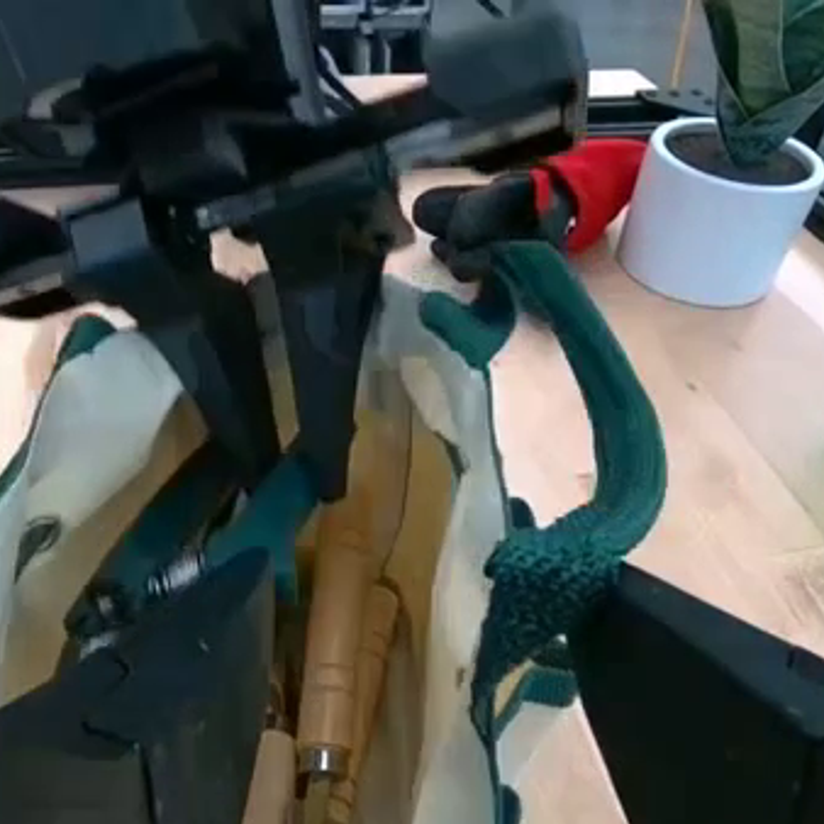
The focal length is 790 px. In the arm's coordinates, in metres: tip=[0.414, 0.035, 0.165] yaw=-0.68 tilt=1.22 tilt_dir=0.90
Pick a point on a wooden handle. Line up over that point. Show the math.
Wooden handle: at (374, 659)
Going straight down, the gripper lands at: (415, 580)
Error right in the picture: about -0.004 m
Error up in the picture: about 0.012 m, ignoring height (the point only appears below the landing spot because of the viewpoint)
Picture right, in the arm's axes = (cos(yaw), sin(yaw)) = (cos(-0.68), sin(-0.68)) = (0.778, -0.629)
Picture up, in the arm's axes = (-sin(yaw), cos(yaw)) = (0.629, 0.778)
Move = error right * picture right + error up * picture up = -0.004 * (0.778, -0.629) + 0.012 * (0.629, 0.778) = (0.004, 0.012) m
New position = tip + move = (0.414, 0.035) + (0.004, 0.012) = (0.418, 0.047) m
Distance to move = sqrt(0.004^2 + 0.012^2) = 0.013 m
Lined up before moving (within 0.02 m)? 0.013 < 0.02, so yes
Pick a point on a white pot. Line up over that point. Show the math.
White pot: at (710, 230)
Going straight down, the gripper lands at: (415, 580)
Error right in the picture: about 0.191 m
Error up in the picture: about 0.336 m
Picture right, in the arm's axes = (cos(yaw), sin(yaw)) = (cos(-0.68), sin(-0.68)) = (0.778, -0.629)
Picture up, in the arm's axes = (-sin(yaw), cos(yaw)) = (0.629, 0.778)
Move = error right * picture right + error up * picture up = 0.191 * (0.778, -0.629) + 0.336 * (0.629, 0.778) = (0.360, 0.141) m
New position = tip + move = (0.414, 0.035) + (0.360, 0.141) = (0.774, 0.176) m
Distance to move = sqrt(0.360^2 + 0.141^2) = 0.387 m
Lined up before moving (within 0.02 m)? 0.387 >= 0.02, so no
